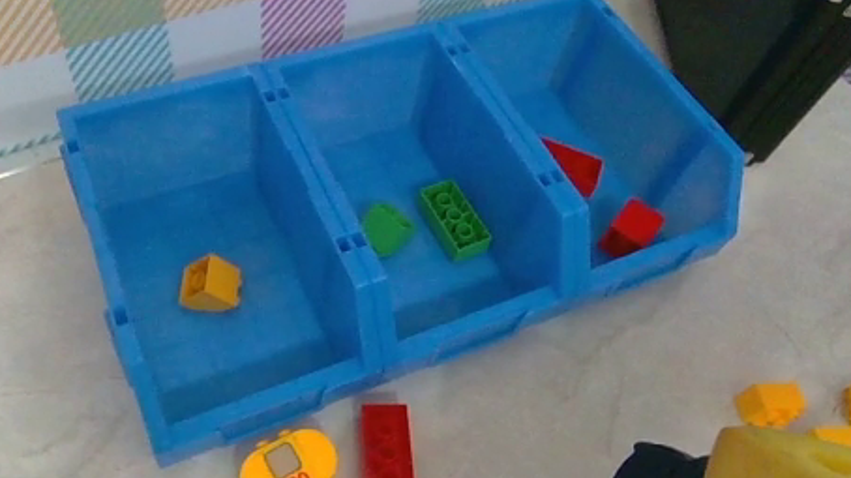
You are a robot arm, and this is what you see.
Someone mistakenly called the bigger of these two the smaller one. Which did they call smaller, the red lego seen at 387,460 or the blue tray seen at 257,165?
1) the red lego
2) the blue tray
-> 2)
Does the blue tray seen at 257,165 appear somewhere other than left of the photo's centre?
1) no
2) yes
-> 1)
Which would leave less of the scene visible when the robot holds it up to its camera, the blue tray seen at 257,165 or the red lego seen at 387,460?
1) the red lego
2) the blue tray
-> 2)
